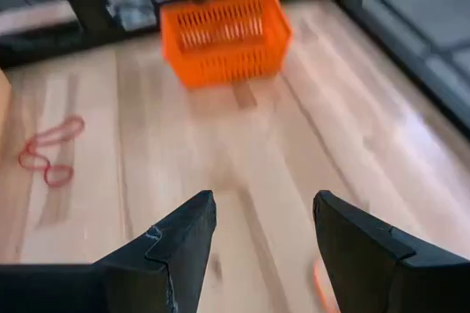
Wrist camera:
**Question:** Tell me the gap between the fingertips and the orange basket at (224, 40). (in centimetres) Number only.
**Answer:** 36.2

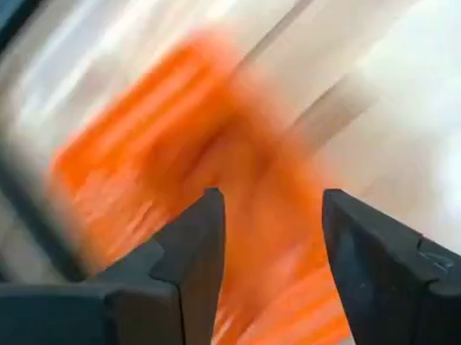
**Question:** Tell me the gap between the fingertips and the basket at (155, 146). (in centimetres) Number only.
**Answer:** 15.0

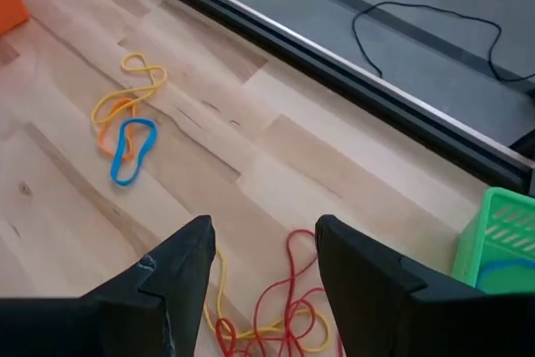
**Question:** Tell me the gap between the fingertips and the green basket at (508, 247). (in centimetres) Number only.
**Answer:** 23.5

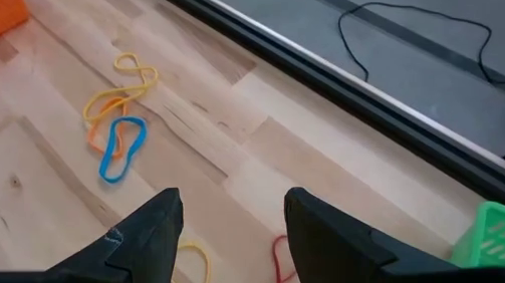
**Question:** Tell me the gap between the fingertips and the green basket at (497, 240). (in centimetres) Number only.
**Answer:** 22.8

